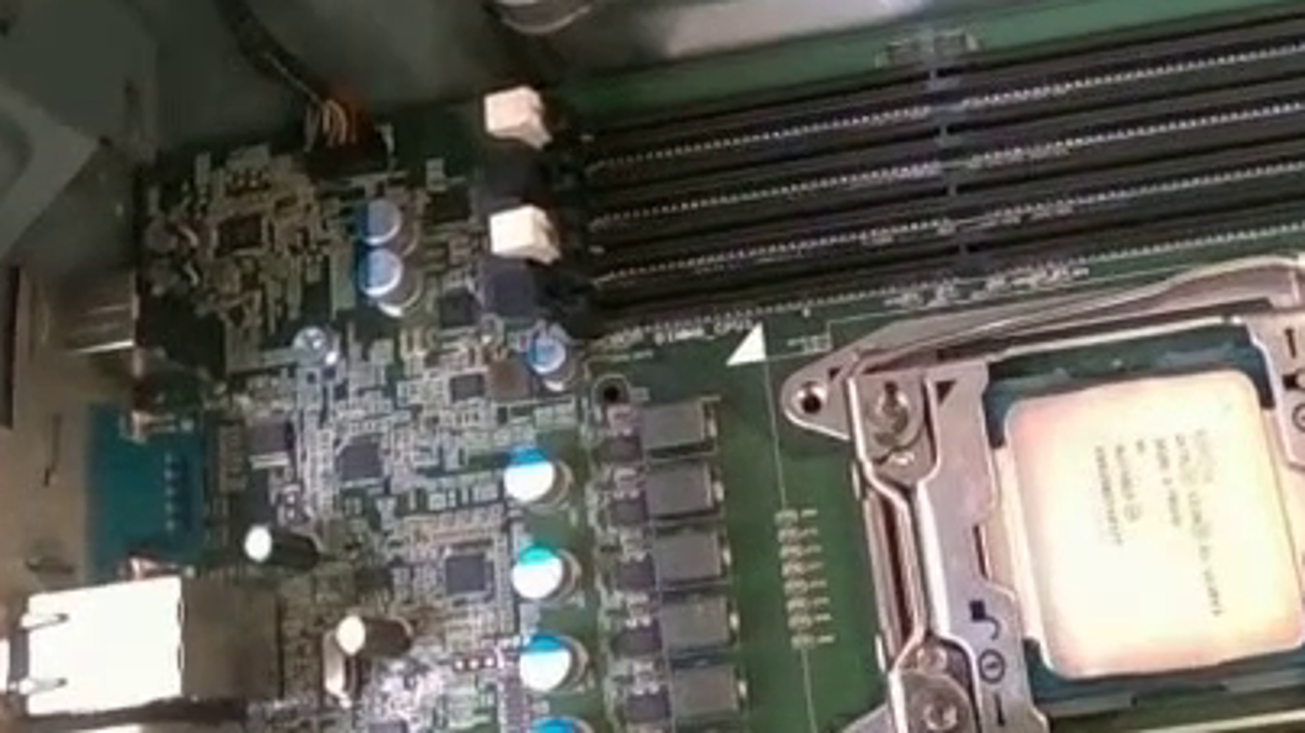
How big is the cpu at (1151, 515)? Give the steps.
Actual size ≈ 4.2 cm
Edges: (1130, 383), (1177, 669)
Size in the image = sqrt((1177 - 1130)^2 + (669 - 383)^2) = 290 px
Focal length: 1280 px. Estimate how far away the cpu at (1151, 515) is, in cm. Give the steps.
Distance from the camera = focal length * actual size / size in the image = 1280 * 4.2 / 290 = 18.5 cm
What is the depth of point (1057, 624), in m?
0.18
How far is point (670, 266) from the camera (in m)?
0.21
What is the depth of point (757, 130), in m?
0.21
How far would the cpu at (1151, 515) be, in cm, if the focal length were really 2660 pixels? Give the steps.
Distance from the camera = focal length * actual size / size in the image = 2660 * 4.2 / 290 = 38.5 cm
